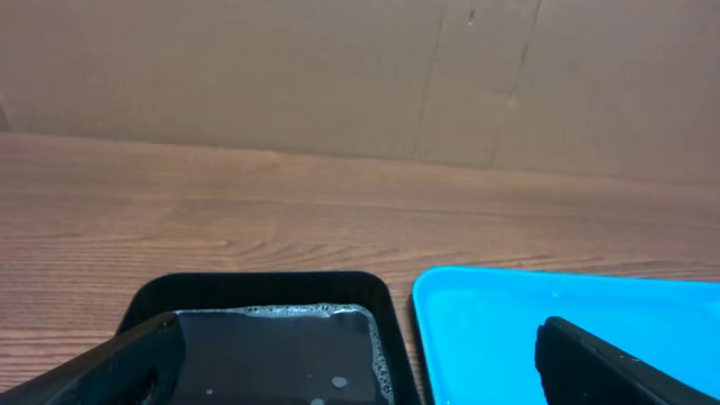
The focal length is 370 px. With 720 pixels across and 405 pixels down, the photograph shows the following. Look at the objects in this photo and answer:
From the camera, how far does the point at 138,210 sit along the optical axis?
0.419 m

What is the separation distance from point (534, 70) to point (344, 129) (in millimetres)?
317

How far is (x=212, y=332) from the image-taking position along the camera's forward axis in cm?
28.3

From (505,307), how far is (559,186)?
353 millimetres

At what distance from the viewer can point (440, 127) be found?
61.1cm

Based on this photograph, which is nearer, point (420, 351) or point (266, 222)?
point (420, 351)

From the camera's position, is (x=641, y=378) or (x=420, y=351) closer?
(x=641, y=378)

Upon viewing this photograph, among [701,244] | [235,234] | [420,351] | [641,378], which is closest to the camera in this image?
[641,378]

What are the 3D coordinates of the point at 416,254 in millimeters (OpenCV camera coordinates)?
(61, 56, 405)

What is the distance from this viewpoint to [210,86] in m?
0.552

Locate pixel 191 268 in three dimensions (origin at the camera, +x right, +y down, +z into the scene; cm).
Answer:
(-16.2, 6.2, 34.9)

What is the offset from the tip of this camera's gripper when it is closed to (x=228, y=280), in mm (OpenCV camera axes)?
(-104, 27, 193)

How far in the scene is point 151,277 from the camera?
333mm

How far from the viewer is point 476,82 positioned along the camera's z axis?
579 millimetres

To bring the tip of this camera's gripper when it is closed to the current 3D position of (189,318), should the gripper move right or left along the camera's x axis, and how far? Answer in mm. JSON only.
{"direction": "left", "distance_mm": 136}

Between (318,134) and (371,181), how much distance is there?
130 mm

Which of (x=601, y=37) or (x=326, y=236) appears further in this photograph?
(x=601, y=37)

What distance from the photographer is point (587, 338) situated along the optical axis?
0.078 m

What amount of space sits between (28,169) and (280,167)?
0.322 m

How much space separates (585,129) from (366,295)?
54.6 cm

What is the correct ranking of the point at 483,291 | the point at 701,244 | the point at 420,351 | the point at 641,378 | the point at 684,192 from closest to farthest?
1. the point at 641,378
2. the point at 420,351
3. the point at 483,291
4. the point at 701,244
5. the point at 684,192

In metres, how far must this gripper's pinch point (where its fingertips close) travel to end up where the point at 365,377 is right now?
0.192

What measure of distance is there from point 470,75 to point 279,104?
304 mm

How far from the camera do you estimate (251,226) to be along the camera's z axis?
0.417m

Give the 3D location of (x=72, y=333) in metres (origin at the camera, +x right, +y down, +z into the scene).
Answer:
(-0.219, 0.099, 0.274)

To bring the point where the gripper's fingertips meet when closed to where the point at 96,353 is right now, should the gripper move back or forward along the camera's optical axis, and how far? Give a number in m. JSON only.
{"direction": "back", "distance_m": 0.027}

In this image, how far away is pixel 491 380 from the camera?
278mm
